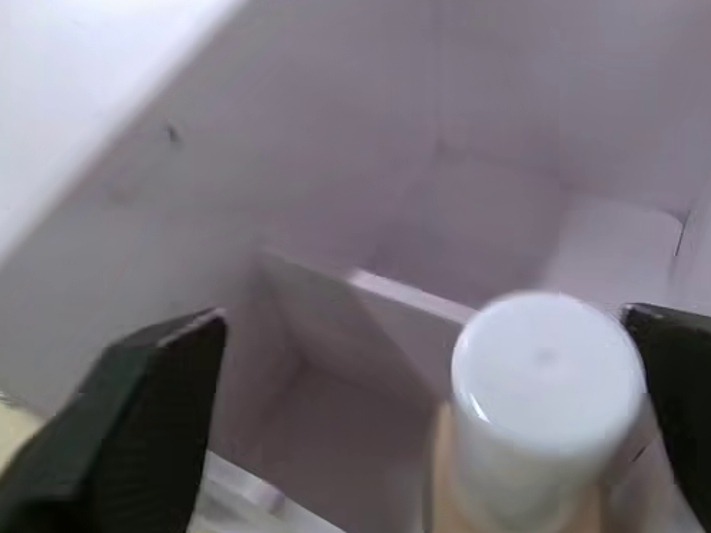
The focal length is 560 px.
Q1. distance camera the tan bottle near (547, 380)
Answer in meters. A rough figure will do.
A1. About 0.08 meters.

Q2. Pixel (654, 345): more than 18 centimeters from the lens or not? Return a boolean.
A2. false

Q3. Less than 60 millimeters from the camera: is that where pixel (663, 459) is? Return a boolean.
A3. false

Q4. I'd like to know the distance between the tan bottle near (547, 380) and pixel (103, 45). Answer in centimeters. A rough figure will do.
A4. The distance is about 13 centimeters.

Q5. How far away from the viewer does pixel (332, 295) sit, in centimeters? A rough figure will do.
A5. It's about 16 centimeters away.

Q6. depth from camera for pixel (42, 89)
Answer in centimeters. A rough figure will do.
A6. About 13 centimeters from the camera.

